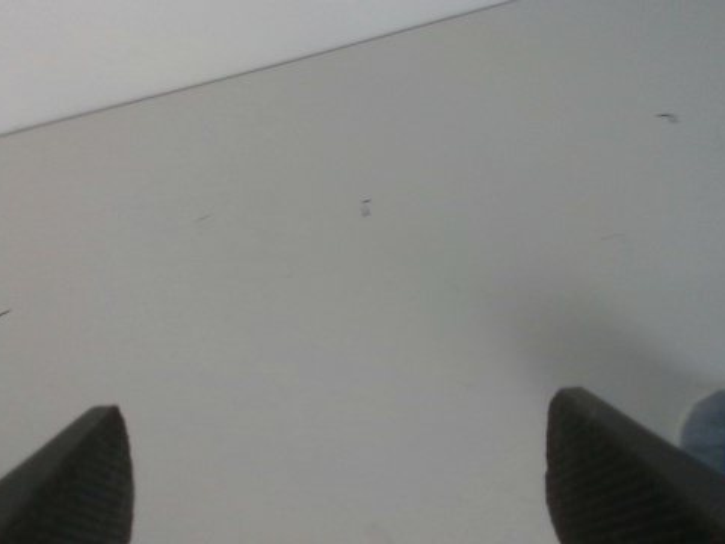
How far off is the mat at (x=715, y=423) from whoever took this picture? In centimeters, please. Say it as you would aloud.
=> thirty-nine centimetres
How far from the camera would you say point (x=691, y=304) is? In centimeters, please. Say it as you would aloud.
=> forty-three centimetres
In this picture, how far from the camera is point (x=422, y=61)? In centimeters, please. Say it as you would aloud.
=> fifty-three centimetres
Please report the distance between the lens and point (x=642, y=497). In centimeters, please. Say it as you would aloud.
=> nine centimetres
